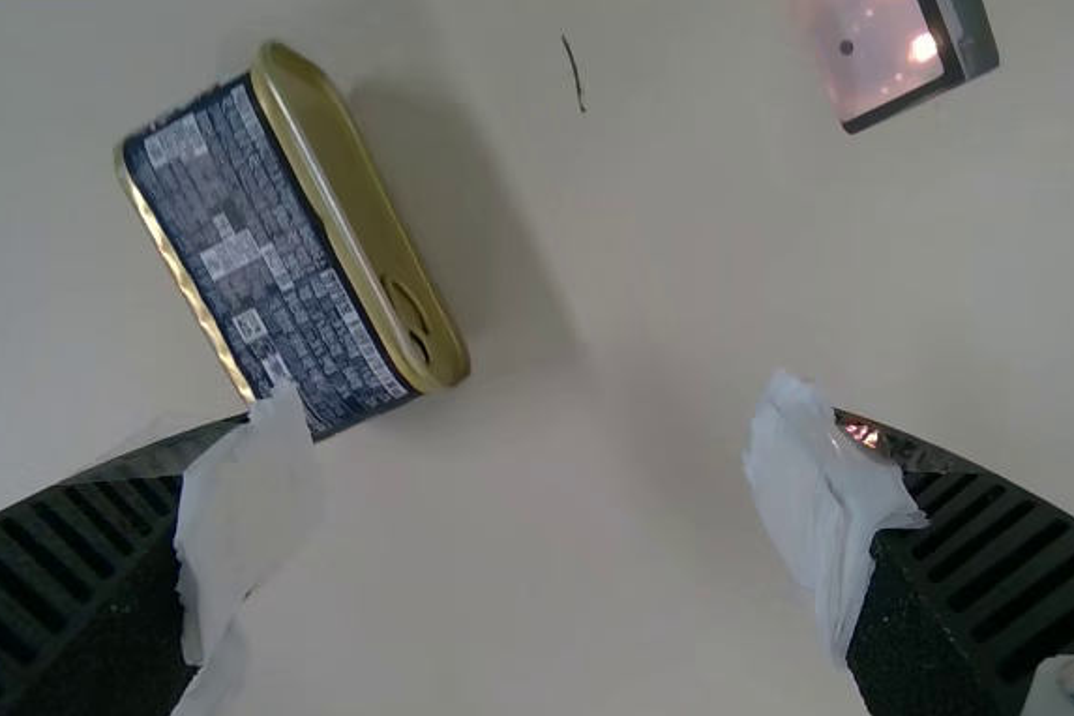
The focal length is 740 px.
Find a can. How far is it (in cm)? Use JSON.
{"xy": [252, 184], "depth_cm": 18.3}
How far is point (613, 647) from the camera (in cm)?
27.2
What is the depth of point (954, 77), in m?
0.23
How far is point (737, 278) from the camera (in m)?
0.24
